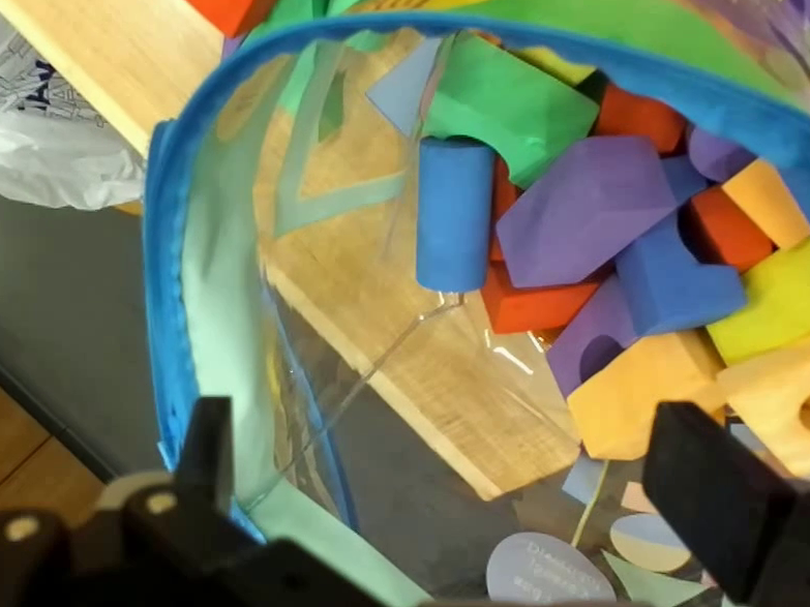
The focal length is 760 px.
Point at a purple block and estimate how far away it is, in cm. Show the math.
Position in the image: (588, 210)
Edges: (507, 267), (656, 152)
Size in pixels = √((656 − 507)² + (267 − 152)²) = 188 px
True size ≈ 8.4 cm
Depth = focal length × true size / size in pixels = 760 × 8.4 / 188 = 34.0 cm
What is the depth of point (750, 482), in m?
0.12
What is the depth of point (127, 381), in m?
2.45
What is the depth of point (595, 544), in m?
0.38
